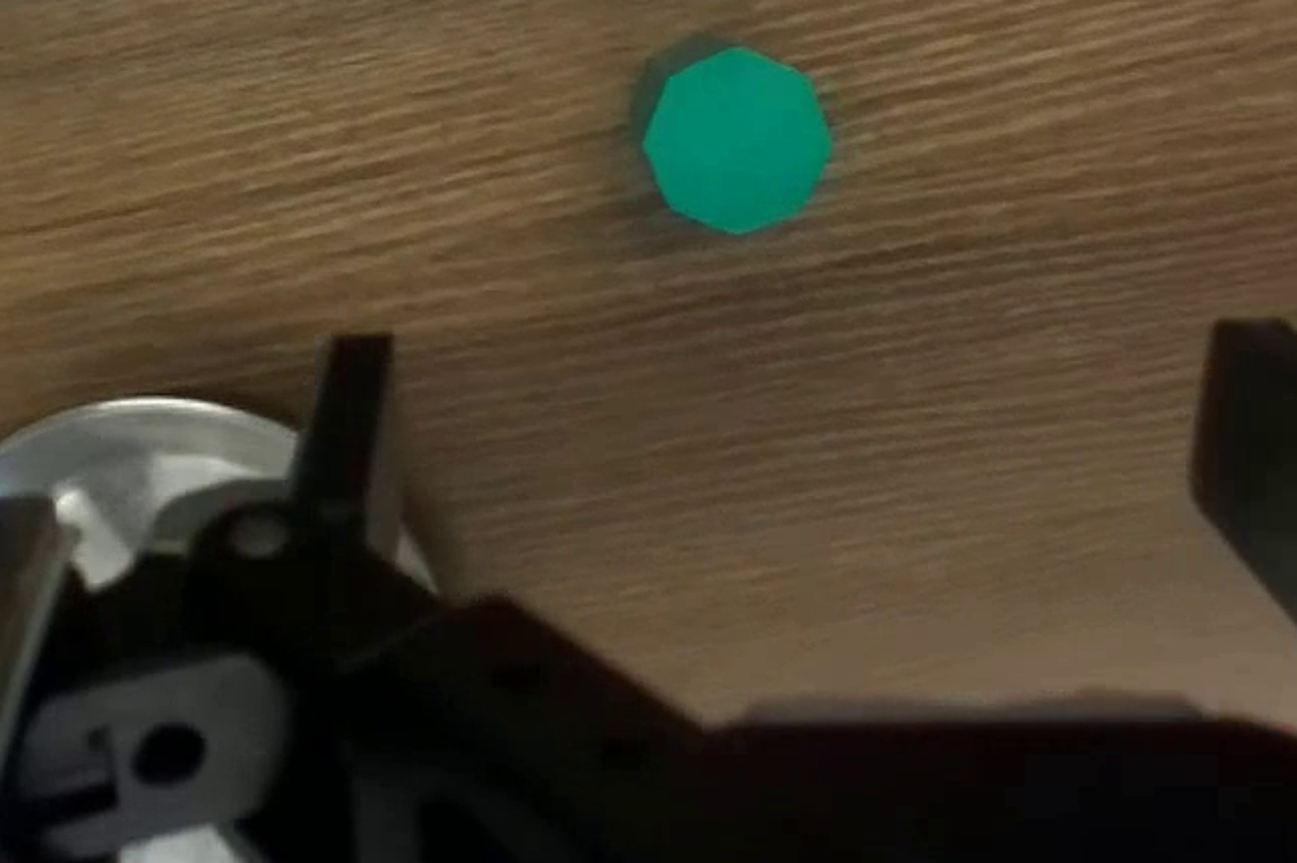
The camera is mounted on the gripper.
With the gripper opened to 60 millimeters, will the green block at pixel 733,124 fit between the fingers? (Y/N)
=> Y
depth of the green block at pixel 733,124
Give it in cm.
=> Along the camera's viewing axis, the green block at pixel 733,124 is 32.2 centimeters out.
